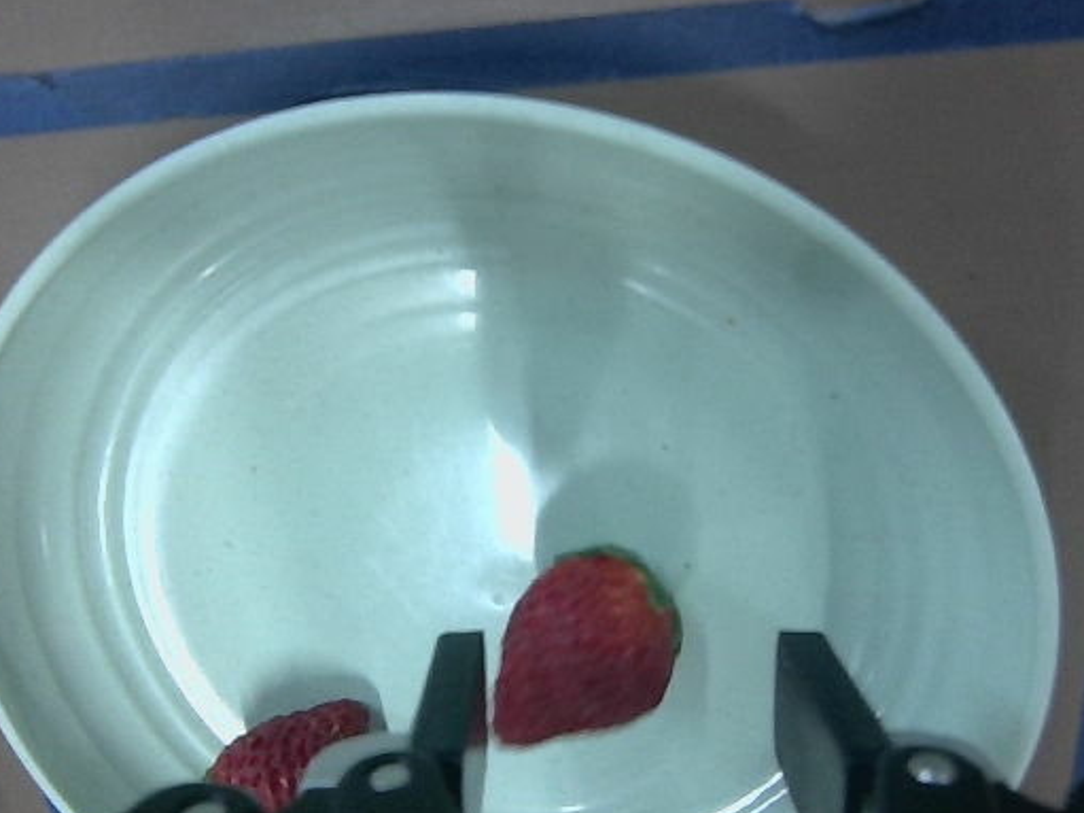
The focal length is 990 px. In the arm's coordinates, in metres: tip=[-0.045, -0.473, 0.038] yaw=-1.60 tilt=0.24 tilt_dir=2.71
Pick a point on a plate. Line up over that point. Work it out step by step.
Plate: pixel (378, 353)
Where the gripper would land: (640, 606)
Error right in the image ≈ -0.048 m
Error up in the image ≈ 0.044 m
Image right, in the arm's axes = (cos(yaw), sin(yaw)) = (cos(-1.60), sin(-1.60)) = (-0.029, -1.000)
Image up, in the arm's axes = (-sin(yaw), cos(yaw)) = (1.000, -0.029)
Move = error right × image right + error up × image up = -0.048 × (-0.029, -1.000) + 0.044 × (1.000, -0.029) = (0.045, 0.047) m
New position = tip + move = (-0.045, -0.473) + (0.045, 0.047) = (0.000, -0.426) m
Distance to move = √(0.045² + 0.047²) = 0.065 m
Lined up before moving (within 0.02 m)? 0.065 ≥ 0.02, so no
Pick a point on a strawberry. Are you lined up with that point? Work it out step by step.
Strawberry: pixel (595, 629)
Where the gripper would land: (640, 606)
Error right in the image ≈ -0.008 m
Error up in the image ≈ -0.001 m
Image right, in the arm's axes = (cos(yaw), sin(yaw)) = (cos(-1.60), sin(-1.60)) = (-0.029, -1.000)
Image up, in the arm's axes = (-sin(yaw), cos(yaw)) = (1.000, -0.029)
Move = error right × image right + error up × image up = -0.008 × (-0.029, -1.000) + (-0.001) × (1.000, -0.029) = (-0.001, 0.008) m
New position = tip + move = (-0.045, -0.473) + (-0.001, 0.008) = (-0.046, -0.465) m
Distance to move = √((-0.001)² + 0.008²) = 0.008 m
Lined up (within 0.02 m)? 0.008 < 0.02, so yes
